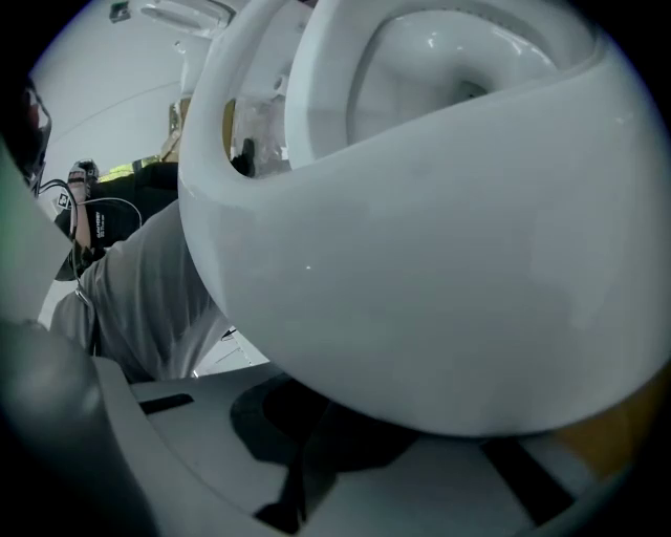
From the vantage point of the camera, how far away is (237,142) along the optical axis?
1.008m

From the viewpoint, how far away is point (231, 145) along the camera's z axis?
1056 mm

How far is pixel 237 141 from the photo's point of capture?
3.293 ft
